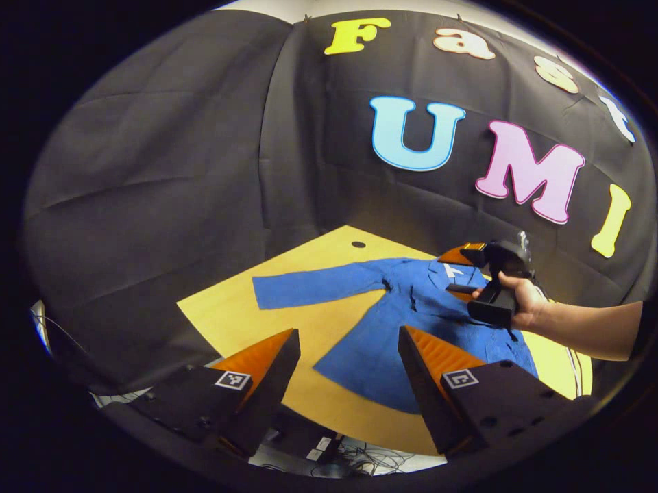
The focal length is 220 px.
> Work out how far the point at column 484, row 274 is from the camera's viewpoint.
64.1 cm
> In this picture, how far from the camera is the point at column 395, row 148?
65.0 cm
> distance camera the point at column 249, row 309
38.8 cm
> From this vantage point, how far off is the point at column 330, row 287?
47.8 cm
